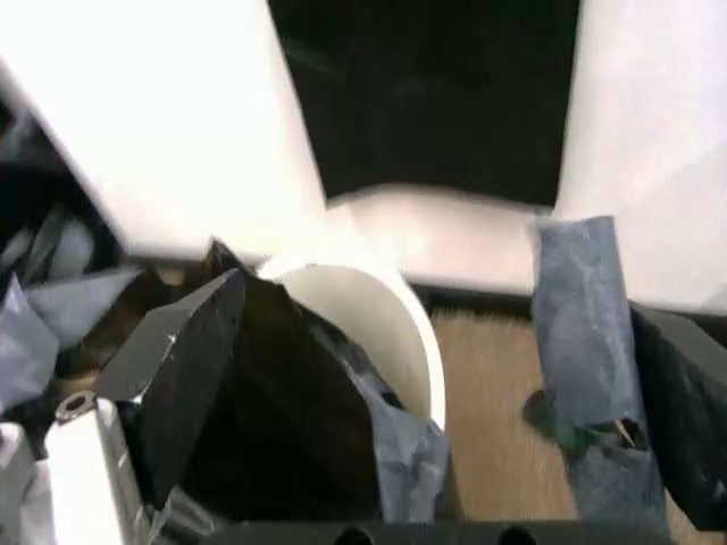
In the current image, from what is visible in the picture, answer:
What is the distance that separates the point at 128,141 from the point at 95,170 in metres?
0.153

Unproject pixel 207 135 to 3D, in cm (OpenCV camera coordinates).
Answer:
(-24.3, -16.5, 58.6)

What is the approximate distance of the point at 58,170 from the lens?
0.797 meters

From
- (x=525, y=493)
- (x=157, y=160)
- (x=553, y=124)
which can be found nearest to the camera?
(x=553, y=124)

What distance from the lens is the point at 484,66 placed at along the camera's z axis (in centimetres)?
36.8

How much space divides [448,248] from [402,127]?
18.8 cm

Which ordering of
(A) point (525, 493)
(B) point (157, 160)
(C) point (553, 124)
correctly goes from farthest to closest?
(B) point (157, 160)
(A) point (525, 493)
(C) point (553, 124)

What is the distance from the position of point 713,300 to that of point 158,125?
829mm

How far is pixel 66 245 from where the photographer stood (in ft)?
2.606

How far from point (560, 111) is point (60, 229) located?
951mm

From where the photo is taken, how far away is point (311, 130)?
0.471 meters

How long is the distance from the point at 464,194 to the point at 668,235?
246 millimetres

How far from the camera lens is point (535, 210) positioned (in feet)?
1.443

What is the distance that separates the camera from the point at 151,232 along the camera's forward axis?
31.83 inches

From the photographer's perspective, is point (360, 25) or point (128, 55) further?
point (128, 55)

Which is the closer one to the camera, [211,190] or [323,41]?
[323,41]

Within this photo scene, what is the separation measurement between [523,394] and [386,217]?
28.6cm

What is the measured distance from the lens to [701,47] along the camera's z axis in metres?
0.327

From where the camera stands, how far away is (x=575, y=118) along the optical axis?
39.4 cm

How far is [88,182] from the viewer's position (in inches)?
30.43

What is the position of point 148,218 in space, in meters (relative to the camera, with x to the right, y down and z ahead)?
(-0.448, -0.088, 0.777)

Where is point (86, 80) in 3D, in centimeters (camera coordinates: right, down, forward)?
(-44.0, -23.4, 58.8)

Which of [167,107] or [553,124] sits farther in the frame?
[167,107]
